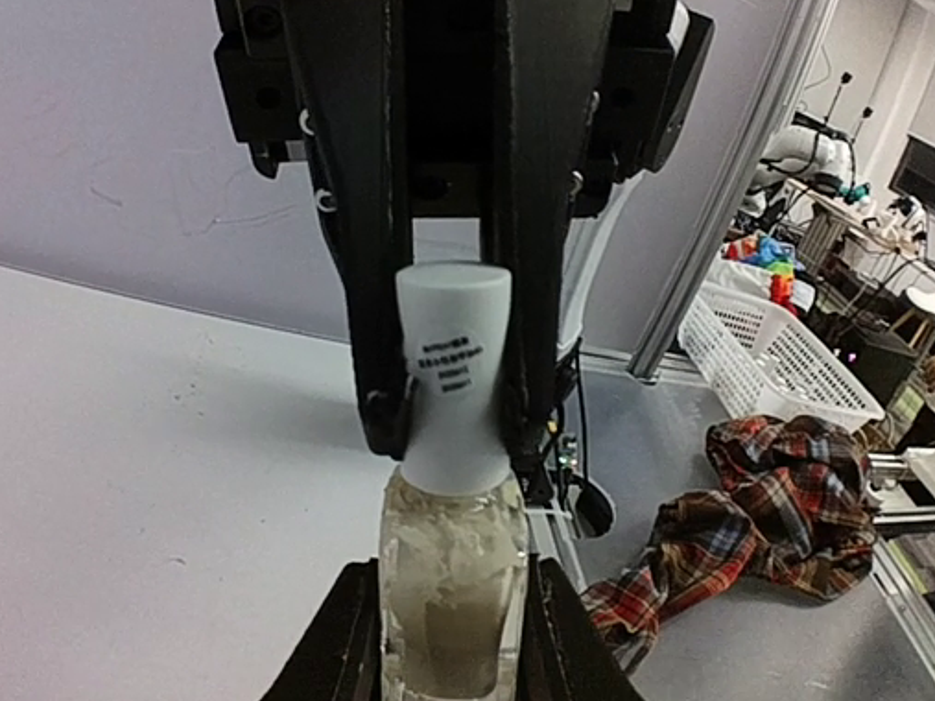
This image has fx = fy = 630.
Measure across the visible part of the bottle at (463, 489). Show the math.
Real span ≈ 1.9 cm
Edges: (386, 489), (519, 489)
Span in pixels = 519 - 386 = 133 px
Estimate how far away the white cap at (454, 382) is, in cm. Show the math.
Real span ≈ 3.1 cm
Edges: (454, 262), (454, 495)
Span in pixels = 495 - 262 = 233 px
Depth = focal length × real span / span in pixels = 630 × 3.1 / 233 = 8.4 cm
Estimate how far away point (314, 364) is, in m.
0.707
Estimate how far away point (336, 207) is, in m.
0.090
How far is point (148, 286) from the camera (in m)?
0.730
